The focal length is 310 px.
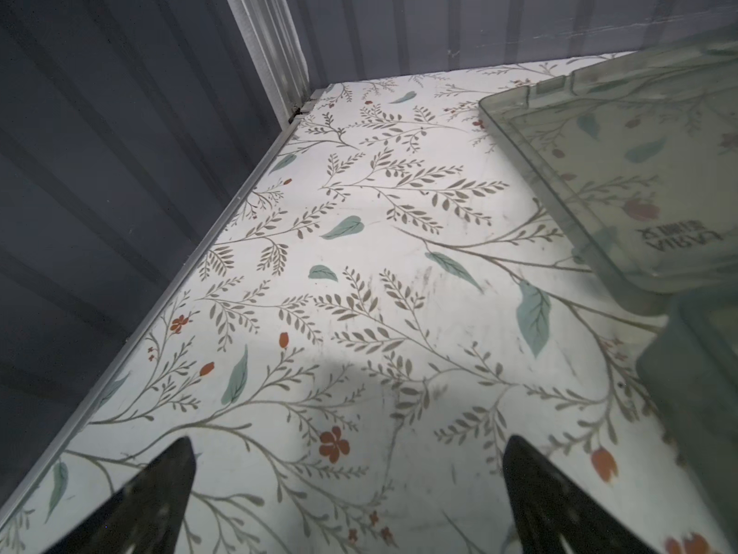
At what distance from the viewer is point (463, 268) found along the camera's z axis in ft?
0.605

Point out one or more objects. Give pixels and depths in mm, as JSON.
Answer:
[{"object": "lid", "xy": [623, 168], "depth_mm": 201}]

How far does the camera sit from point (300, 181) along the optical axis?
0.271 metres

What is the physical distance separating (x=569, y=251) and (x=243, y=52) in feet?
1.327

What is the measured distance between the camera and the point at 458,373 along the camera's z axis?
0.499 feet

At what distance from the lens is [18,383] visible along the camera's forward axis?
0.214 metres

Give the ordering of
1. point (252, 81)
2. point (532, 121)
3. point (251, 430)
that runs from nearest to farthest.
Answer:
point (251, 430)
point (532, 121)
point (252, 81)

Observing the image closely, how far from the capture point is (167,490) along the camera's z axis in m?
0.078

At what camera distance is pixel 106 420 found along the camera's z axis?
0.175 metres

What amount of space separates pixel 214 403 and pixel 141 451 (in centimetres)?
4.4

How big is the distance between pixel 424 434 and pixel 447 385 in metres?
0.023

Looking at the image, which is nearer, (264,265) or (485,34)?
(264,265)

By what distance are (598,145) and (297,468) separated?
0.258m

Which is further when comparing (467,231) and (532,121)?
(532,121)

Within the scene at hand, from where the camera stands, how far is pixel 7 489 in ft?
0.694

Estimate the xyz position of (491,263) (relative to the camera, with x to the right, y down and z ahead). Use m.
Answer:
(0.069, -0.007, 0.182)

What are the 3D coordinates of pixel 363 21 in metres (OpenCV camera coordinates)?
(-0.008, -0.273, 0.354)

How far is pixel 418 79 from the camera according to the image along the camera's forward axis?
331mm
